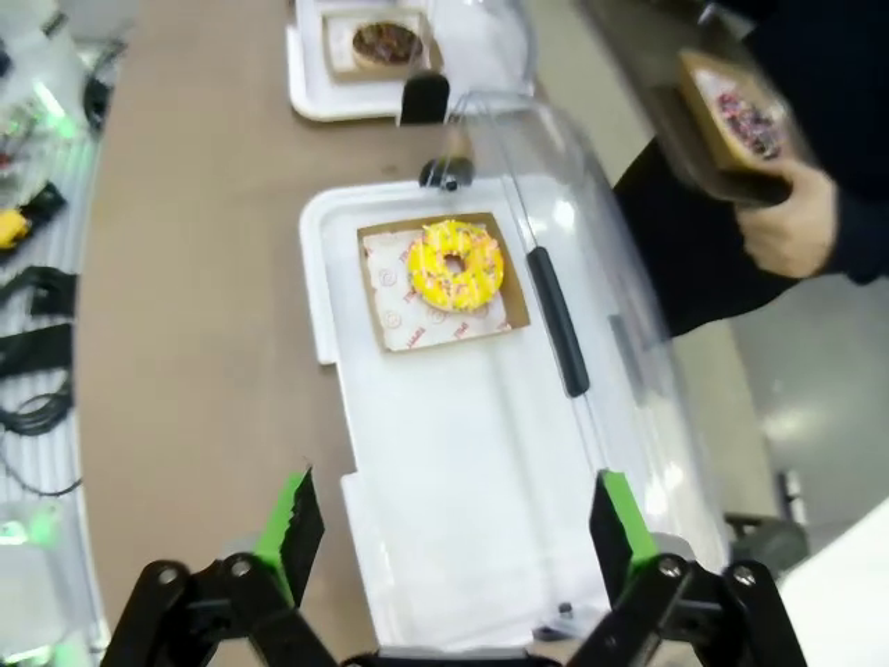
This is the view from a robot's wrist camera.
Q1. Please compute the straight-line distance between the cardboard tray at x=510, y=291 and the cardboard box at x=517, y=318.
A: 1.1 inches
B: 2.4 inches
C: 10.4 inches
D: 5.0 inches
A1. A

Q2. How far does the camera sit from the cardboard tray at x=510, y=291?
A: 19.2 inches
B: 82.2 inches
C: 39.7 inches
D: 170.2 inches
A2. A

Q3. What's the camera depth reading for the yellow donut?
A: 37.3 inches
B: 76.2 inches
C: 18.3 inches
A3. C

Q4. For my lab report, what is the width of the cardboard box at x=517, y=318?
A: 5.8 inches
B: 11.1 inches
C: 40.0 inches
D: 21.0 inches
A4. A

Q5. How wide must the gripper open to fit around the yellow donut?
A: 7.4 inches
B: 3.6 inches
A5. B

